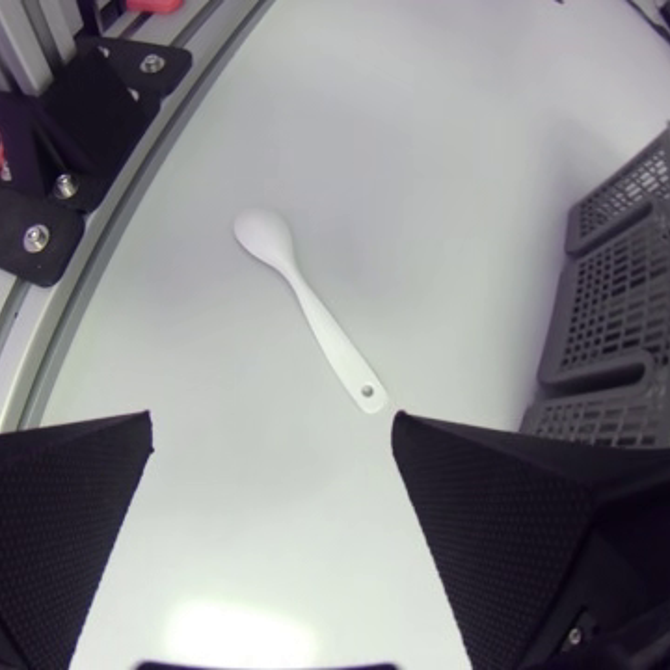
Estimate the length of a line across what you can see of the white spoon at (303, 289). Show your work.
Actual size ~ 13.1 cm
Opposite edges: (246, 211), (385, 402)
Apparent size = sqrt((385 - 246)**2 + (402 - 211)**2) = 236 px
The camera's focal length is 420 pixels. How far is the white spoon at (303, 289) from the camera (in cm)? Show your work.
Distance from the camera = focal length * actual size / apparent size = 420 * 13.1 / 236 = 23.3 cm
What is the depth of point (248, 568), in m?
0.188
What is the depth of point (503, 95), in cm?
28.7
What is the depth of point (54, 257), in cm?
17.5
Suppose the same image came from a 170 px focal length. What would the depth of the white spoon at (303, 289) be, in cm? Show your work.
Distance from the camera = focal length * actual size / apparent size = 170 * 13.1 / 236 = 9.4 cm
